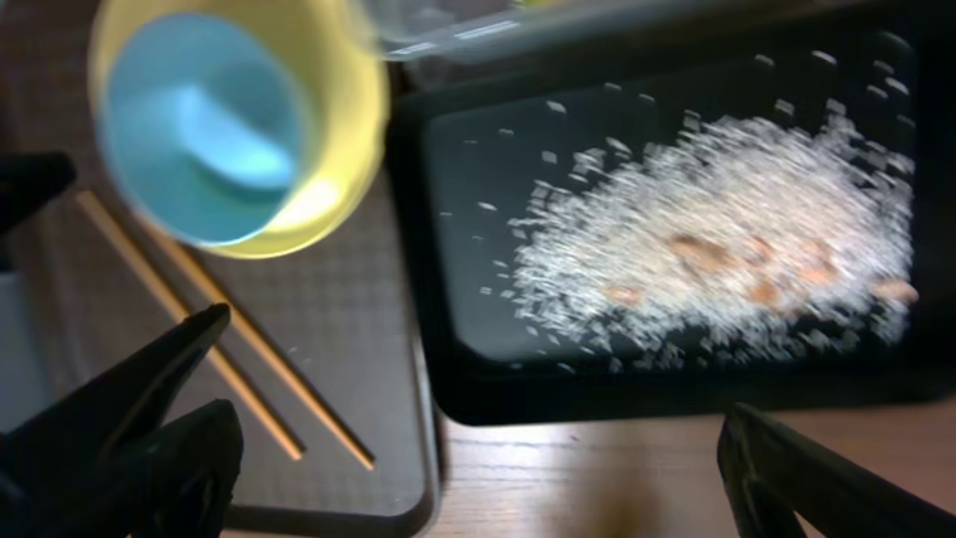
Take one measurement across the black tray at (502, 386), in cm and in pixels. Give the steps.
Actual size ≈ 19.7 cm
Opposite edges: (667, 45), (695, 412)
Apparent size = sqrt((695 - 667)^2 + (412 - 45)^2) = 368 px
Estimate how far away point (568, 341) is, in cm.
29.6
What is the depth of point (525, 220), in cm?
28.2
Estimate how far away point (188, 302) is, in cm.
33.9
